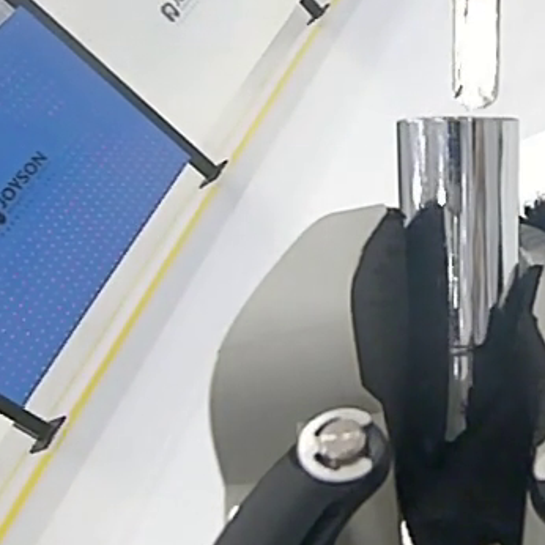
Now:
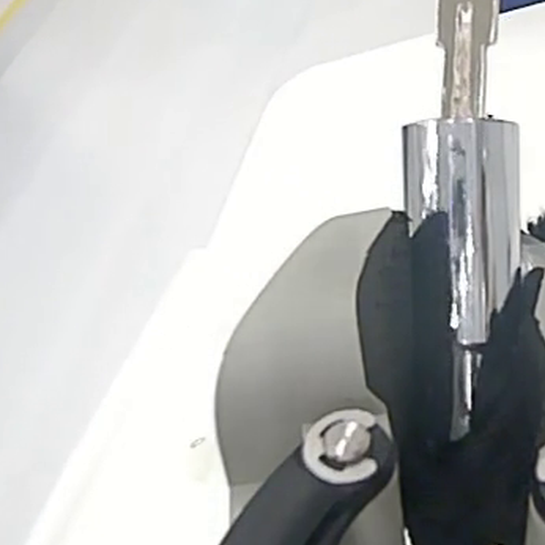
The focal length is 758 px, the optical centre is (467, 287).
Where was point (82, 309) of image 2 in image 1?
hidden
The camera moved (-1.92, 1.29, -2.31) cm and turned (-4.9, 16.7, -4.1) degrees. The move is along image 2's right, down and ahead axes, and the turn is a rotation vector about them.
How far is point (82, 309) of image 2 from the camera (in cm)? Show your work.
Same point in image 1: hidden, so can't triangulate
Estimated depth ≈ 171.5 cm
